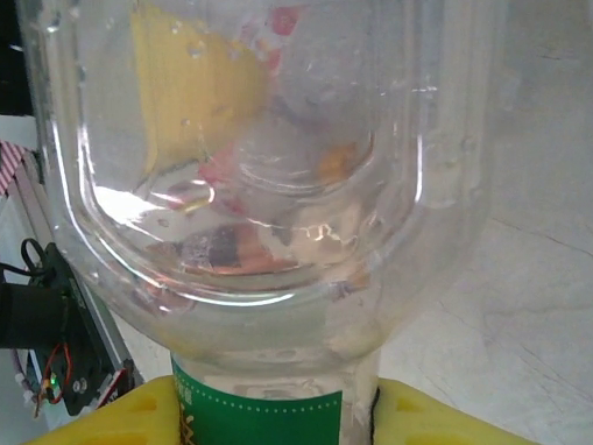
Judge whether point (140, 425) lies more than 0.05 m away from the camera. yes
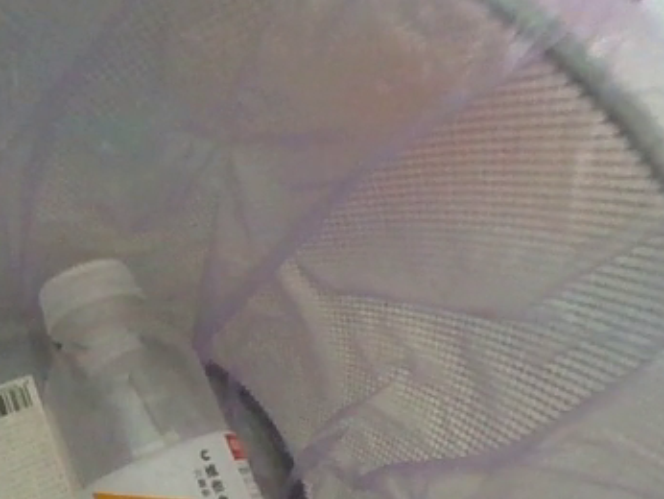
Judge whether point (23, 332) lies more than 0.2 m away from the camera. yes
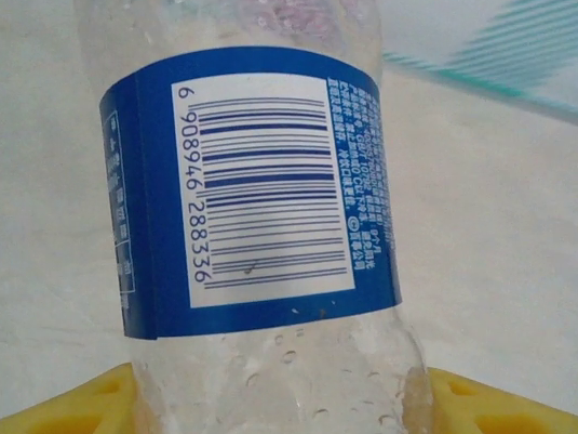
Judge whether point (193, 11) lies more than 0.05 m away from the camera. yes
